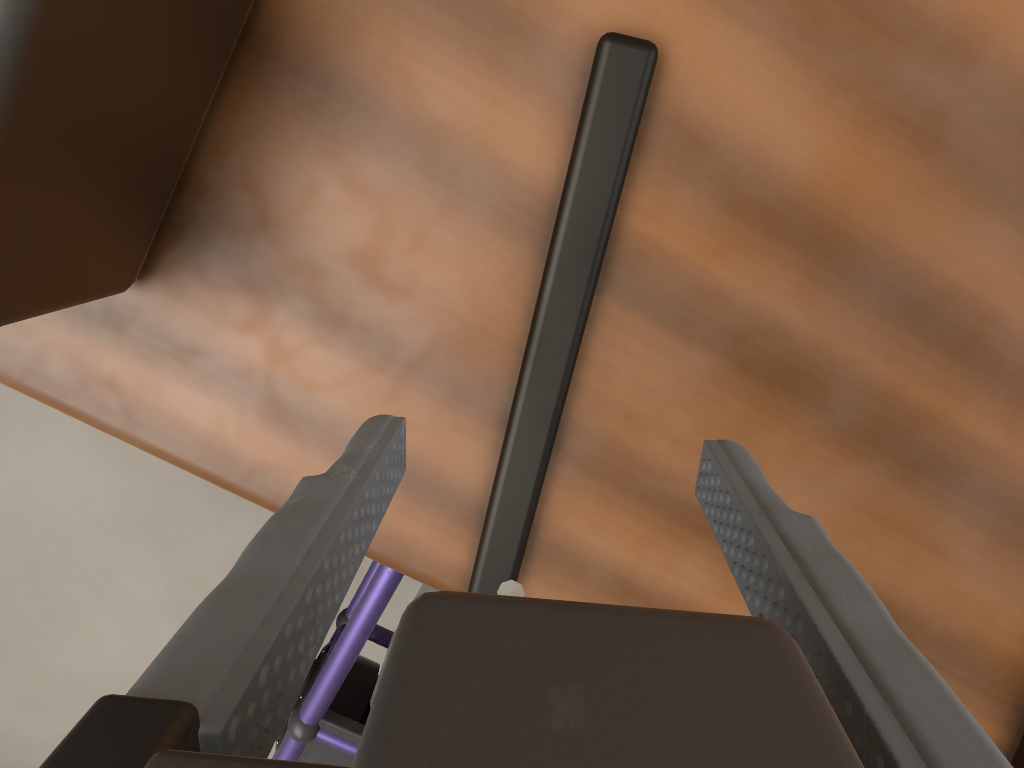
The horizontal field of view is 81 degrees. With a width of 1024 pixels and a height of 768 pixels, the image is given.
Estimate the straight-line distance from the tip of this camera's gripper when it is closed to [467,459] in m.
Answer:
0.063

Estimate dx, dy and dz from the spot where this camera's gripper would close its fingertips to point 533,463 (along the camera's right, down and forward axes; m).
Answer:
(-0.003, 0.008, 0.046)

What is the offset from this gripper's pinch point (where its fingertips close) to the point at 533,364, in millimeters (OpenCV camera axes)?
(-4, -26, 34)

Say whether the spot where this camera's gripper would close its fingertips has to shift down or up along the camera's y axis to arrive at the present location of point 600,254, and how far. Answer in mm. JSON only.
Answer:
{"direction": "up", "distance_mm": 60}

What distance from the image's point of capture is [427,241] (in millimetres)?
197

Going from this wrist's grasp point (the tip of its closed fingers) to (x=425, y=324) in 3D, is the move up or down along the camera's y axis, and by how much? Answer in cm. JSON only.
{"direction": "up", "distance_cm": 4.0}

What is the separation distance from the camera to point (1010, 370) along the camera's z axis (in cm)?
20.0

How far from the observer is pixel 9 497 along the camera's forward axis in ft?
3.869

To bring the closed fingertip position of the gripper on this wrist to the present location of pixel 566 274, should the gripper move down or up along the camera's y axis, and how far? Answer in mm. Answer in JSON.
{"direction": "up", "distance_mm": 54}

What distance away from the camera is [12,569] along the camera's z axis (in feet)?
4.061

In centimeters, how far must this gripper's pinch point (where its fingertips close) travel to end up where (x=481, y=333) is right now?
5.8

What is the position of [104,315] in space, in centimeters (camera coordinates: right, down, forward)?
(-14.4, -2.4, 21.2)

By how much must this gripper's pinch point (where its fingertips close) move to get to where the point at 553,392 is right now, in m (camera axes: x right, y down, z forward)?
(0.003, -0.017, 0.036)

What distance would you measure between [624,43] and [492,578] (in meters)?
0.185

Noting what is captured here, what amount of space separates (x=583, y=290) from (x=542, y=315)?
0.015 meters

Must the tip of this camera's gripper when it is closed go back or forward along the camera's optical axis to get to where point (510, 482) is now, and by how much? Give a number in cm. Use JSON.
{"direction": "forward", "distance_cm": 4.9}

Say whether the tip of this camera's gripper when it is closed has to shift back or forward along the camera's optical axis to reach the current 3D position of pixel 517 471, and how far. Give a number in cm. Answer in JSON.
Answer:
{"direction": "forward", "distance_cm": 4.7}

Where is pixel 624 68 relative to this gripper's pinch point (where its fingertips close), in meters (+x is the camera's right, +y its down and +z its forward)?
(0.021, -0.109, 0.003)

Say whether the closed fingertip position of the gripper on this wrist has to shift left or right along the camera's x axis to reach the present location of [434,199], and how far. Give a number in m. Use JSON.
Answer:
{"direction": "left", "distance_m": 0.036}
